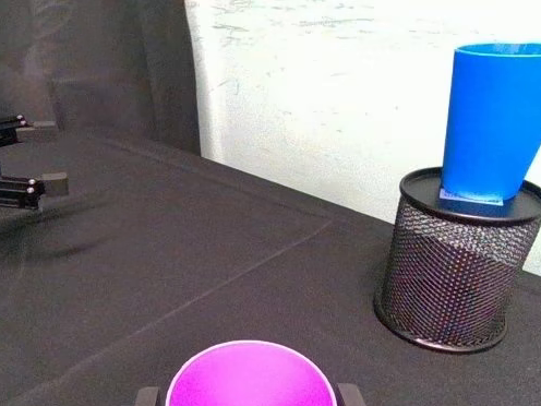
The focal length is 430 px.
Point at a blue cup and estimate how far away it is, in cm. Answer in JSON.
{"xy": [508, 86], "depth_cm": 22.1}
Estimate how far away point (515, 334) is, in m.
0.29
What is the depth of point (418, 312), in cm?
28.3
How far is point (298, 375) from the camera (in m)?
0.16
